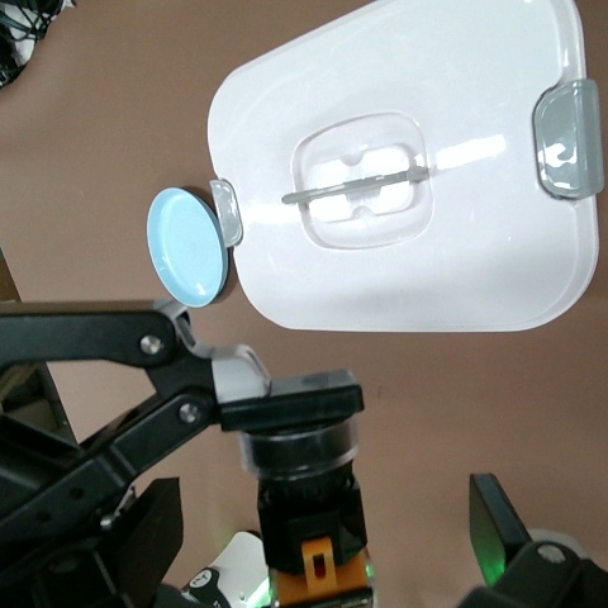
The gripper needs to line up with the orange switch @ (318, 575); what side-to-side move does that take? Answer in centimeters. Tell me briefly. Close to 0.8 centimeters to the left.
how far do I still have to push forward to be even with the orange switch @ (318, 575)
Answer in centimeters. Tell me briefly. 7.4 centimeters or so.
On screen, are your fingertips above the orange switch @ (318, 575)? Yes.
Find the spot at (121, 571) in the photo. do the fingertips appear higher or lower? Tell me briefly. In the photo, the fingertips appear higher than the spot at (121, 571).
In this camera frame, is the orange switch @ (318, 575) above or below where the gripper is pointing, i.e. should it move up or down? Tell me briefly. Should be down.
